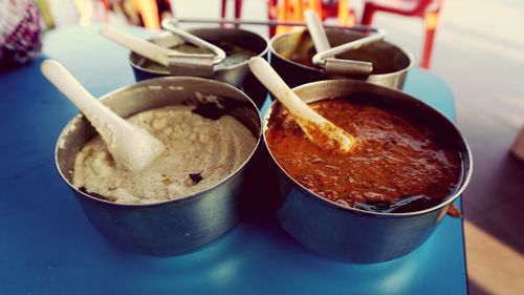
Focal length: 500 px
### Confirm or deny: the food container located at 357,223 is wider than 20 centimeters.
Nope.

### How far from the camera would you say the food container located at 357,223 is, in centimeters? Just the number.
27.3

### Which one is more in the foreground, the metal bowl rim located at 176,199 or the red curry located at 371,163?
metal bowl rim

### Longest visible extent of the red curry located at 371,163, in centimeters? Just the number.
13.0

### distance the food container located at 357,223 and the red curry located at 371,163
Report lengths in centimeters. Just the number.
7.1

